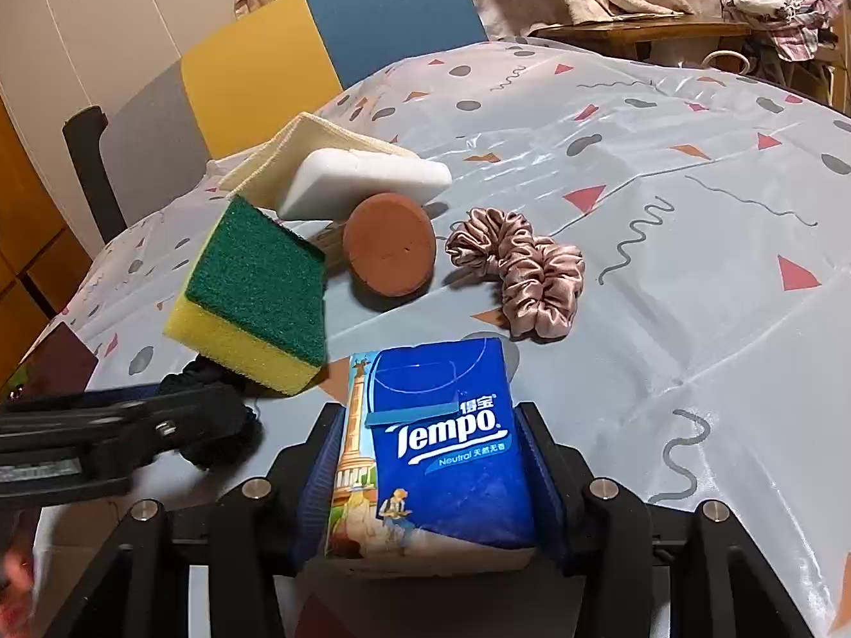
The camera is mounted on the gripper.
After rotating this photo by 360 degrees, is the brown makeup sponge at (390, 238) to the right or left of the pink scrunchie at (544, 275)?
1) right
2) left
2
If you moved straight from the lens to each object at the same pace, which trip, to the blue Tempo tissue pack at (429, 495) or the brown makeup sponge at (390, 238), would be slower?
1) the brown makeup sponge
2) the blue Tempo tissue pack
1
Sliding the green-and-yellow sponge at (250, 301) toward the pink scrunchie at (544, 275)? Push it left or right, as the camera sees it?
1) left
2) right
2
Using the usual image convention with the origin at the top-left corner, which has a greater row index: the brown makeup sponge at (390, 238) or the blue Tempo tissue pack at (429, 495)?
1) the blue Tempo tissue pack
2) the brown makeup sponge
1
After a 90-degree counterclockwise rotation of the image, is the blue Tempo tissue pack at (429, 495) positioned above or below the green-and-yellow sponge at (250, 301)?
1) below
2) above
2
